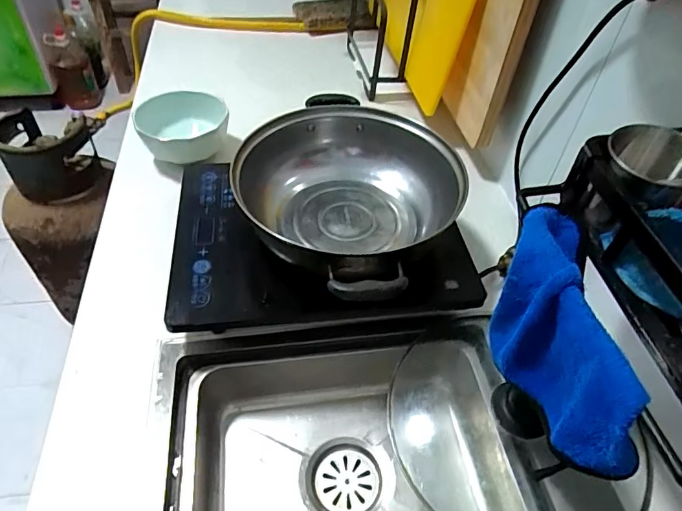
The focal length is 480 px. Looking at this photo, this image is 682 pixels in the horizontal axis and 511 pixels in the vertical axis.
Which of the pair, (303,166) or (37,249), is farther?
(37,249)

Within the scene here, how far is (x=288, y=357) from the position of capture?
0.569 meters

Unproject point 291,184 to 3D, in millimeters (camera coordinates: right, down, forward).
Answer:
(-66, -95, 646)

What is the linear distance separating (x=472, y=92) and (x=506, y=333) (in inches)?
18.86

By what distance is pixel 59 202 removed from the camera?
1106 millimetres

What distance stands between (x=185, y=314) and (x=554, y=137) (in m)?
0.530

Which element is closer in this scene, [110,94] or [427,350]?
[427,350]

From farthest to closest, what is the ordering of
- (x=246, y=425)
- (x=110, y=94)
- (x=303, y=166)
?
(x=110, y=94) > (x=303, y=166) > (x=246, y=425)

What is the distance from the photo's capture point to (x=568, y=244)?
39.1 centimetres

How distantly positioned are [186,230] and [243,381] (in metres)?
0.202

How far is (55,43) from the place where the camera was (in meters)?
2.040

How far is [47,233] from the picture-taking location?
1.114 m

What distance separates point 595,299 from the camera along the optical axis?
542 millimetres

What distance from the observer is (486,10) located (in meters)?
0.713

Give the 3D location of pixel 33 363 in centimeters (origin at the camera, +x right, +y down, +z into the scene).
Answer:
(-87.1, 30.7, 137.2)

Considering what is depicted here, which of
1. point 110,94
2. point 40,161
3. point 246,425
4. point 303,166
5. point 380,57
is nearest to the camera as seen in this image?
point 246,425

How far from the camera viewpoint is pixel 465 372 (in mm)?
595

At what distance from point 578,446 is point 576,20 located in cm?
54.3

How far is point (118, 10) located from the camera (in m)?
2.056

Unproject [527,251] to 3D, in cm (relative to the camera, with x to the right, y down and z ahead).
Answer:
(14.1, -0.3, 36.6)

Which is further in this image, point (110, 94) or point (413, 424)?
point (110, 94)

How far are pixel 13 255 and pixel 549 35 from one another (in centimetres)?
174.1

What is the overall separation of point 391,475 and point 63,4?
2.620 meters
